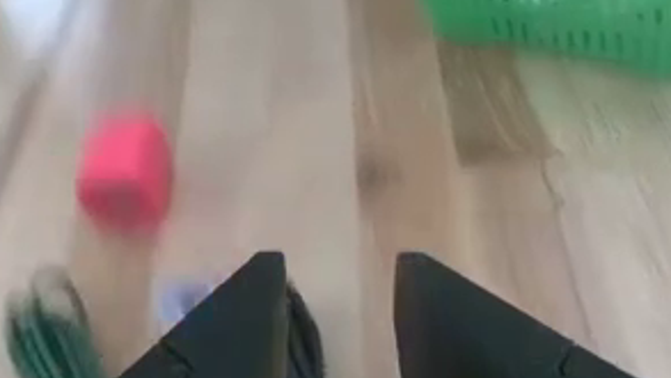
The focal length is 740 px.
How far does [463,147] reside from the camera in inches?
12.89

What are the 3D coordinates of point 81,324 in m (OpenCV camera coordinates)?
(-0.103, 0.055, 0.296)

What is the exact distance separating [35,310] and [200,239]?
0.242ft

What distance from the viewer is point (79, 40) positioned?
445 mm

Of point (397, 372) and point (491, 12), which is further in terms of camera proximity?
point (491, 12)

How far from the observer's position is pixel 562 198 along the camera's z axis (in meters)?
0.300

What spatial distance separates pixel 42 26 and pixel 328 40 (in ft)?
0.658

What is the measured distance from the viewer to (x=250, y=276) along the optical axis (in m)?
0.095

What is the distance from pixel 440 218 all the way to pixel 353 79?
0.327 feet

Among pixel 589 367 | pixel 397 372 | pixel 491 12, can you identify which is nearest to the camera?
pixel 589 367

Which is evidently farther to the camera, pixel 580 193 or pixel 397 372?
pixel 580 193

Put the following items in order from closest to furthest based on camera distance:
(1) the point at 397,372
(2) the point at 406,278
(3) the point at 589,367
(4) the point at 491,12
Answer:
1. (3) the point at 589,367
2. (2) the point at 406,278
3. (1) the point at 397,372
4. (4) the point at 491,12

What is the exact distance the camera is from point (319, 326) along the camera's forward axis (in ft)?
0.922

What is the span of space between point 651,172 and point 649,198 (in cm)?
1.3

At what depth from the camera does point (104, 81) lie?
413 mm

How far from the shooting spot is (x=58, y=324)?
11.34 inches

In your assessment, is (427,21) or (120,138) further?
(427,21)

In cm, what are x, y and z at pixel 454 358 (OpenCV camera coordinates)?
(1.3, 1.8, 8.3)

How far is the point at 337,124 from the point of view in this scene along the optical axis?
35.2cm

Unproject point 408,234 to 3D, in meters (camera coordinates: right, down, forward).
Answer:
(0.028, 0.018, 0.302)

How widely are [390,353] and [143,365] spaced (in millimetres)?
207

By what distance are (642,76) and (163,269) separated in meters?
0.224

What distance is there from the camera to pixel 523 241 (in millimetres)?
290
